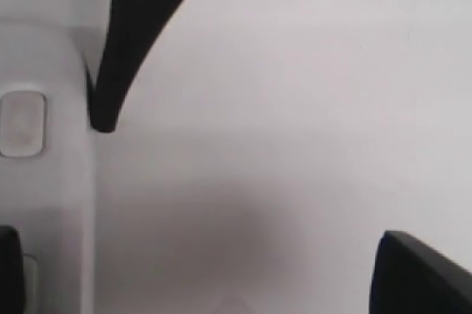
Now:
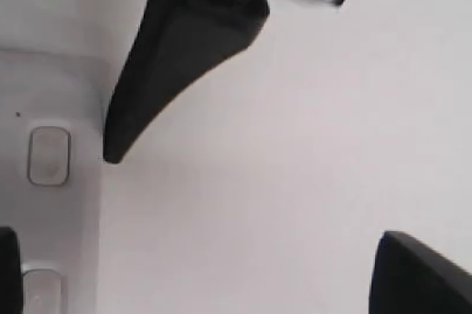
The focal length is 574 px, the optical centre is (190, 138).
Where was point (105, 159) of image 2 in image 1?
[92, 125]
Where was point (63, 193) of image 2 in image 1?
[39, 164]
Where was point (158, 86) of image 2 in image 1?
[129, 15]
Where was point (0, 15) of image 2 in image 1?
out of view
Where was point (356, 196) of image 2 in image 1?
[412, 156]
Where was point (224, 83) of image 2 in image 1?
[237, 39]
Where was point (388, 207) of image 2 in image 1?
[454, 166]
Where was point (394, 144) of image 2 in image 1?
[453, 91]
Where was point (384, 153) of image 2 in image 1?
[443, 103]
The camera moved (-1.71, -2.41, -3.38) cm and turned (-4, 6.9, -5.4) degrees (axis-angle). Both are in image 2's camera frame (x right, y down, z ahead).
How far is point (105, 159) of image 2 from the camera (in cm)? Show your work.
In image 1: (92, 125)
Lens distortion: small
With the camera's turn undone = (92, 125) rotated by (4, -6.9, 5.4) degrees = (22, 71)
Shift in y = 71 − 159 = -88 px
Pixels from centre = 71 − 138 = -67 px
Depth = (focal length × move down − pixels from centre × move ahead) / shift = (574 × (-2.41) − (-67) × (-3.38)) / (-88) = (-1383.34 − 226.46) / (-88) = -1609.8 / (-88) = 18.3 cm
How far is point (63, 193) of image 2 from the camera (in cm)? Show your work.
In image 1: (39, 164)
Lens distortion: small
With the camera's turn undone = (39, 164) rotated by (4, -6.9, 5.4) degrees = (-38, 106)
Shift in x = -38 − 63 = -101 px
Pixels from centre = -38 − 190 = -228 px
Depth = (focal length × move right − pixels from centre × move ahead) / shift = (574 × (-1.71) − (-228) × (-3.38)) / (-101) = (-981.54 − 770.64) / (-101) = -1752.18 / (-101) = 17.3 cm
